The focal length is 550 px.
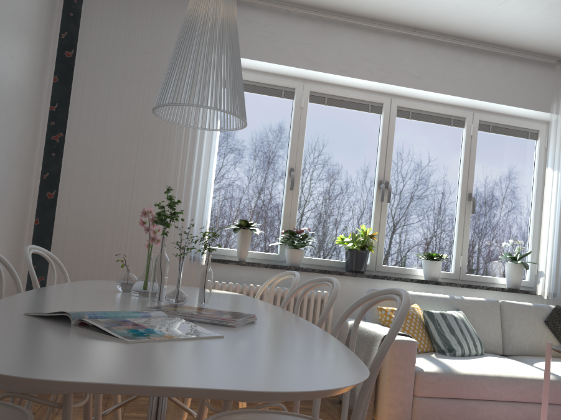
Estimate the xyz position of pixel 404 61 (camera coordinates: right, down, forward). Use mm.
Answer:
(990, -1182, 4443)

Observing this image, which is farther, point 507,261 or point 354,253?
point 507,261

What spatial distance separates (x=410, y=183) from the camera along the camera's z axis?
15.3 ft

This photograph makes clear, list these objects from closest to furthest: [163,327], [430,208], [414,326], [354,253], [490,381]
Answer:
[163,327]
[490,381]
[414,326]
[354,253]
[430,208]

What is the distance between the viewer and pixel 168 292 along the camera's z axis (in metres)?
2.47

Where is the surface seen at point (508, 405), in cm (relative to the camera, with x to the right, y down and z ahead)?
(133, 114, 318)

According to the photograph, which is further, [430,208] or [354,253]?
[430,208]

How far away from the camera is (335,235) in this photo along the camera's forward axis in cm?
449

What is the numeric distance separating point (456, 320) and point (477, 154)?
1.74m

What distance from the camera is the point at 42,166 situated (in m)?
3.85

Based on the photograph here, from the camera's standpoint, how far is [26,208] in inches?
144

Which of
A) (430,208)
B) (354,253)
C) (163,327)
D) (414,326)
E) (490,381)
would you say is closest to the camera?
(163,327)

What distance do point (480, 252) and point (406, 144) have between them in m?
1.14

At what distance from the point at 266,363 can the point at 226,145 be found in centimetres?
349

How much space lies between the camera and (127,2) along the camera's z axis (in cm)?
394

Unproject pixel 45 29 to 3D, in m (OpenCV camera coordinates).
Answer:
(-1.53, -1.18, 3.66)

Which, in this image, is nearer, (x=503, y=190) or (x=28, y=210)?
(x=28, y=210)

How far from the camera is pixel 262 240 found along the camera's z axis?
4.37m

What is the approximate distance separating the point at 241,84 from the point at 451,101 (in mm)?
3380

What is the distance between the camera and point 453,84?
4516mm

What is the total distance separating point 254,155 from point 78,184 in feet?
4.41

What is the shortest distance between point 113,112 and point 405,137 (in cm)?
236

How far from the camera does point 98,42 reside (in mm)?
3884
